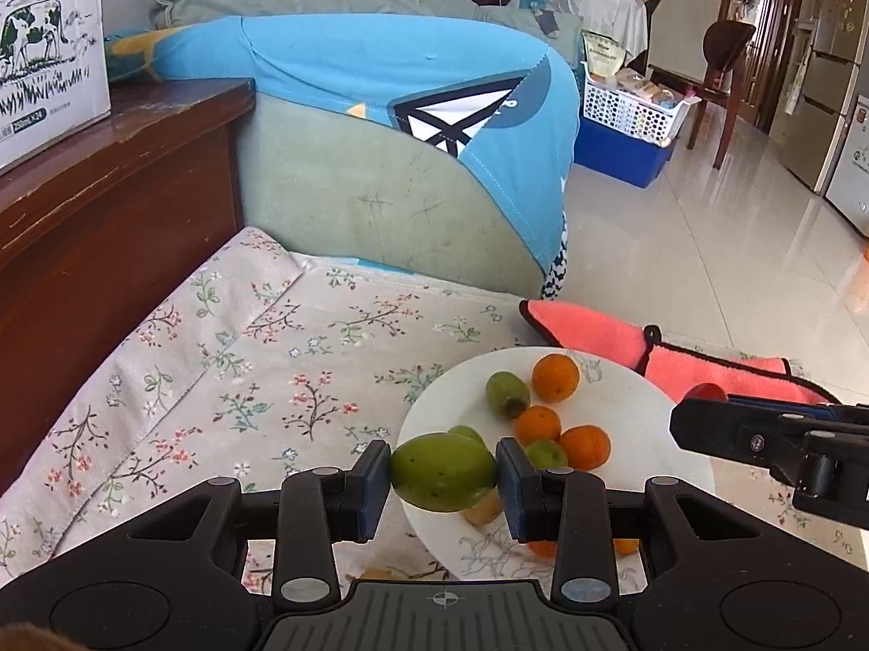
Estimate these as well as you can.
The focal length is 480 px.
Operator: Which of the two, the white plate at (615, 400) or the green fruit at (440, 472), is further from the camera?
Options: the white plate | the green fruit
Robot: the white plate
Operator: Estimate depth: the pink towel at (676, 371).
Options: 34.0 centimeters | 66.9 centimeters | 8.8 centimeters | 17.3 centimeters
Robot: 34.0 centimeters
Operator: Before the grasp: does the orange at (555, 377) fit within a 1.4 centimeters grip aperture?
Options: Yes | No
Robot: No
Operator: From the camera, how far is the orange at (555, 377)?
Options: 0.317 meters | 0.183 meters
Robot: 0.317 meters
